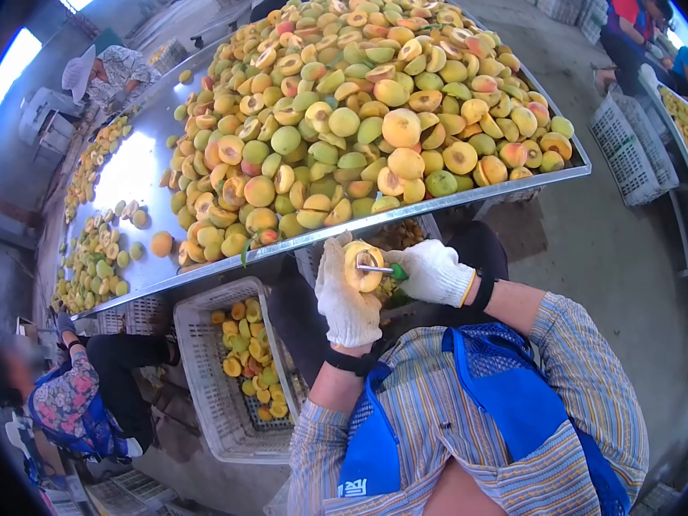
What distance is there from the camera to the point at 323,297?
0.32m

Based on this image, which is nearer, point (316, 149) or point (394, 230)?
point (316, 149)

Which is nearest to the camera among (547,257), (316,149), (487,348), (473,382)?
(473,382)

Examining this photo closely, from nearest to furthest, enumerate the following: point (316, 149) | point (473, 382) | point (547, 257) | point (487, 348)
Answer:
point (473, 382) < point (487, 348) < point (316, 149) < point (547, 257)

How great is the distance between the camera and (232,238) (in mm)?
513

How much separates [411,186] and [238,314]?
675 mm

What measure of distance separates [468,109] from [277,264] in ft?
2.44

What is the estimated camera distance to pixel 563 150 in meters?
0.41

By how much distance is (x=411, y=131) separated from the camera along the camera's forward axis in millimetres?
419

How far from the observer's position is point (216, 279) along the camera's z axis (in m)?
1.03

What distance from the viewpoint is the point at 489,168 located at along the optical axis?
0.43 metres

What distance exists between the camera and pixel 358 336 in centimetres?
31.1

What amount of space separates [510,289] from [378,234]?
0.50 meters

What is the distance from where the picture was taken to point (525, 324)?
0.990 feet

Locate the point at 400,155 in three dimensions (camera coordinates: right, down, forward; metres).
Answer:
(0.100, -0.183, 0.439)

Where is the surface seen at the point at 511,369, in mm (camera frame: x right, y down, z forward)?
(193, 131, 241)

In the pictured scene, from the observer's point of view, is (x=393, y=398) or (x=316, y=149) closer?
(x=393, y=398)

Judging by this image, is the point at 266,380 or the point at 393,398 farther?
the point at 266,380

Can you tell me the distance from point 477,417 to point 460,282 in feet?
0.62

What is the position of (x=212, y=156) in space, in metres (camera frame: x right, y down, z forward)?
(-0.316, -0.240, 0.540)

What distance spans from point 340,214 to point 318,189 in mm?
93

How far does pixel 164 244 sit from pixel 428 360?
658 millimetres

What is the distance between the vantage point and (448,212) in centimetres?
86.0
